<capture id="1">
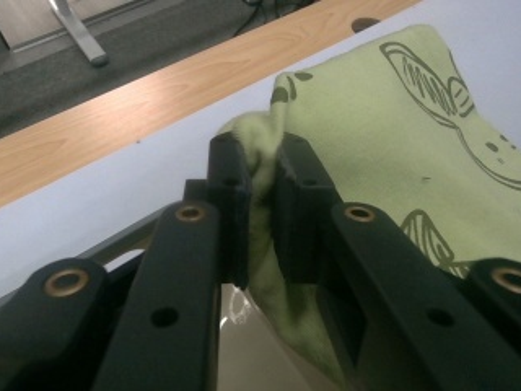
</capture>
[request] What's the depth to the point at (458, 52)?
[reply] about 16.8 in
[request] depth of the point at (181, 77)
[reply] about 15.7 in
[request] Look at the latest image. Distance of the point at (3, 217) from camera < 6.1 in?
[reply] no
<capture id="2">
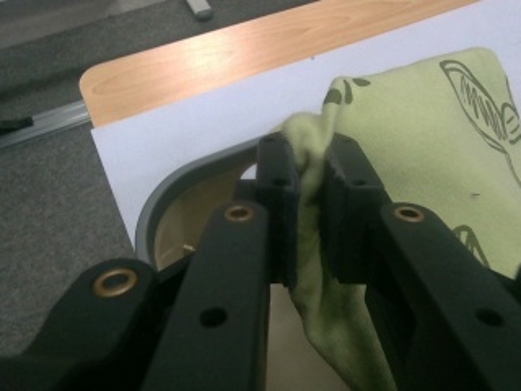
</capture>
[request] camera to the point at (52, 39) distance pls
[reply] about 52.6 in
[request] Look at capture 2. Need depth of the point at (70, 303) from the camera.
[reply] about 2.4 in
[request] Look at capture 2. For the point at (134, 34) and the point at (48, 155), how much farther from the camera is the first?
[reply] about 10.9 in
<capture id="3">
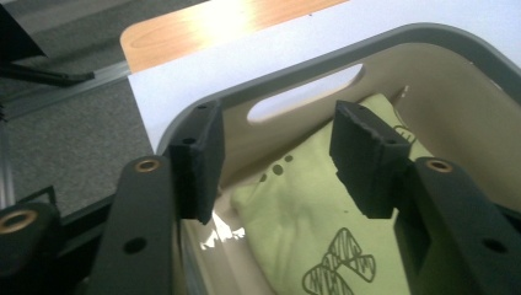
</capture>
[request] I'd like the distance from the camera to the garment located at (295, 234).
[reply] about 6.5 in
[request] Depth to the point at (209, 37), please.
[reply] about 12.1 in
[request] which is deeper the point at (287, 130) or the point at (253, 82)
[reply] the point at (287, 130)
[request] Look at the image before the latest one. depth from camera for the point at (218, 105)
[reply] about 11.7 in
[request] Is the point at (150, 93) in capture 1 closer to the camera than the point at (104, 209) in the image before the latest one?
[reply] yes
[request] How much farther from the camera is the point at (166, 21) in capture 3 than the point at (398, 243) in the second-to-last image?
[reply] 9.8 in
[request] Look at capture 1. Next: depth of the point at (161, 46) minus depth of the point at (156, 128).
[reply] about 43.1 in
